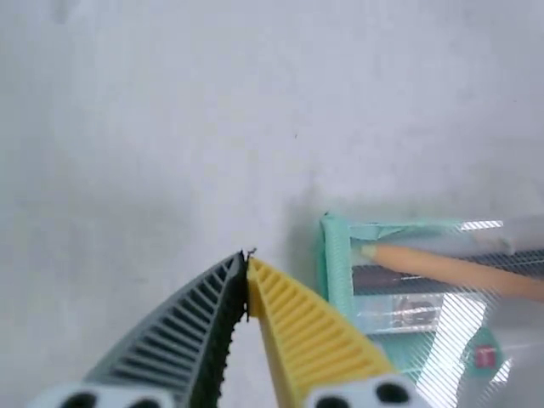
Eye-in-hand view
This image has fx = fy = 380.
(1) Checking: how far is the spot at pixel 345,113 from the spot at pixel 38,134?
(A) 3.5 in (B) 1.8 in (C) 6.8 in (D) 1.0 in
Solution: (C) 6.8 in
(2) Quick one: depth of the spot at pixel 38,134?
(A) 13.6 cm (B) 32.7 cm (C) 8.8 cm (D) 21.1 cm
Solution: (D) 21.1 cm
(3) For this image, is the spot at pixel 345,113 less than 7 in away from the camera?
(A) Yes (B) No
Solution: (B) No
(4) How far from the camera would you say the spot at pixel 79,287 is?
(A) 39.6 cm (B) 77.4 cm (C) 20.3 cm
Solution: (C) 20.3 cm
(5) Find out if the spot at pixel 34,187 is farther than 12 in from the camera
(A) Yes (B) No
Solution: (B) No
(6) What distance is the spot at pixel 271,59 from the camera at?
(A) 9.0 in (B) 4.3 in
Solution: (A) 9.0 in
